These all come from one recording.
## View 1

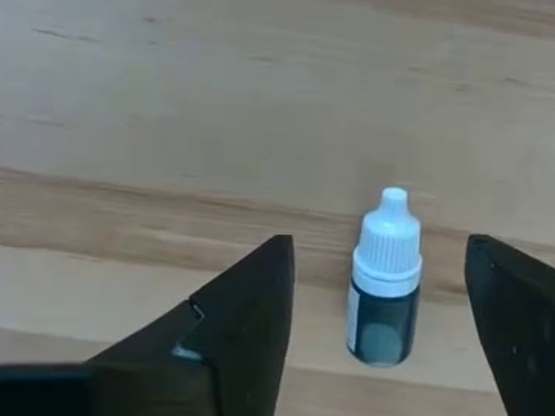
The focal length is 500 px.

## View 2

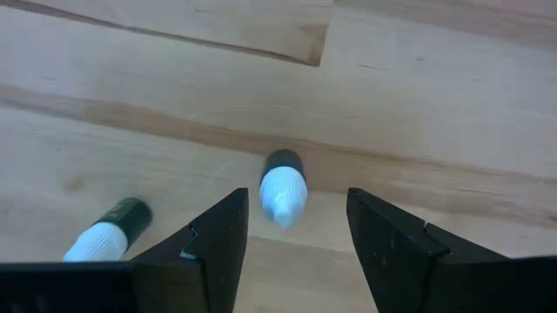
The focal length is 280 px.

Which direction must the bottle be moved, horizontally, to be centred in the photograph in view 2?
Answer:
right
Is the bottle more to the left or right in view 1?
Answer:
right
